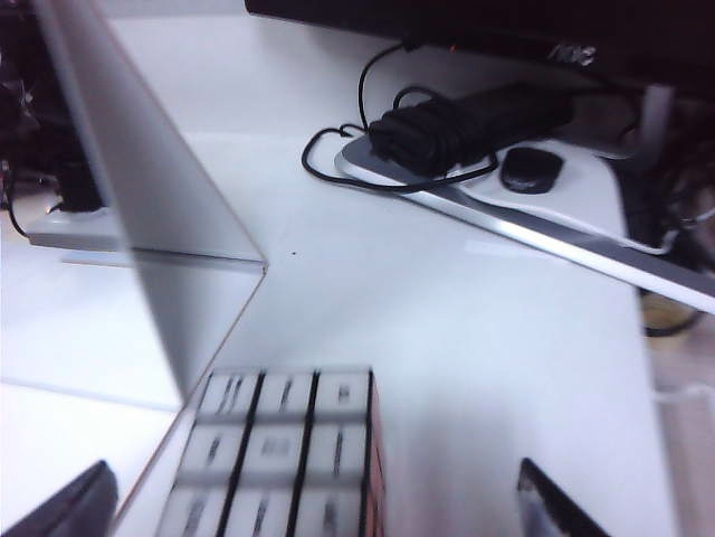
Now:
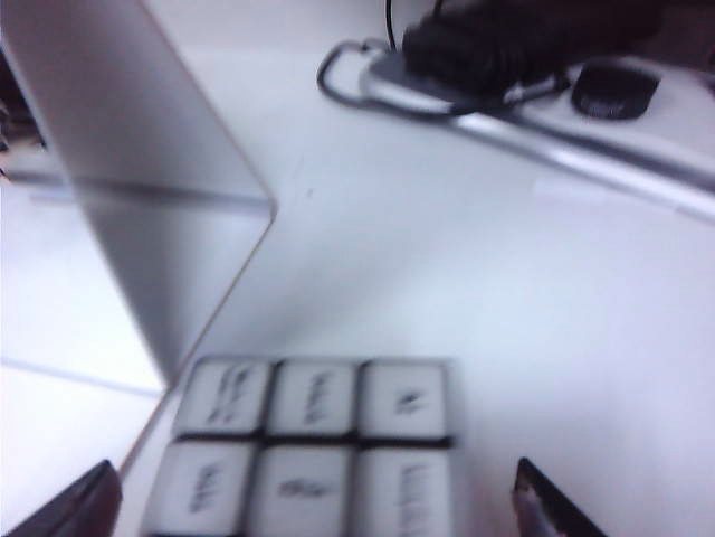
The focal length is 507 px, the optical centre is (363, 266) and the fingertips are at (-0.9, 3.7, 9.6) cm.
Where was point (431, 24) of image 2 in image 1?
[389, 117]
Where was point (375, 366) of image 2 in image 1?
[326, 373]
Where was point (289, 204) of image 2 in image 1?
[278, 261]
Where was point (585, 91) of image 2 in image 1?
[509, 170]
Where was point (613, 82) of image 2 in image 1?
[530, 162]
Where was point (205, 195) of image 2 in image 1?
[211, 256]
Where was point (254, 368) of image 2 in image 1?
[248, 378]
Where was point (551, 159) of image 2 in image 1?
[481, 224]
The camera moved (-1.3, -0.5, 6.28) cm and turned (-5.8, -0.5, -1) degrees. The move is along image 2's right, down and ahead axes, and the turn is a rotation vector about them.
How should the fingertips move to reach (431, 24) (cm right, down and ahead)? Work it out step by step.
In image 1: (389, 117)
Lens distortion: small
Corrected for the turn = (389, 117) rotated by (5.8, 0.5, 1) degrees = (398, 60)
Shift in y = 60 - 24 = 36 px
Pixels from centre = 60 - 266 = -206 px
Depth = (focal length * move down - pixels from centre * move ahead) / shift = (507 * (-0.5) - (-206) * 6.28) / 36 = (-253.5 - (-1293.68)) / 36 = 1040.18 / 36 = 28.9 cm
Right of the camera = (x - centre x) * depth / focal length = (431 - 363) * 28.9 / 507 = 3.9 cm
Down from the camera = (y - centre y) * depth / focal length = (24 - 266) * 28.9 / 507 = -13.8 cm
From the fingertips = (right, down, depth) - fingertips = (3.9, -13.8, 28.9) - (-0.9, 3.7, 9.6) = (4.8, -17.5, 19.3) cm
Between the fingers? no
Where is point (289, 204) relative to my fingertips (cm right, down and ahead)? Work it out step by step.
In image 1: (278, 261)
Lens distortion: small
Corrected for the turn = (278, 261) rotated by (5.8, 0.5, 1) degrees = (283, 208)
Shift in x = 283 - 289 = -6 px, too small to triangulate
Depth by eye ~ 24.2 cm
Right of the camera = (x - centre x) * depth / focal length = (289 - 363) * 24.2 / 507 = -3.5 cm
Down from the camera = (y - centre y) * depth / focal length = (204 - 266) * 24.2 / 507 = -3.0 cm
From the fingertips = (right, down, depth) - fingertips = (-3.5, -3.0, 24.2) - (-0.9, 3.7, 9.6) = (-2.6, -6.7, 14.6) cm
Between the fingers? no
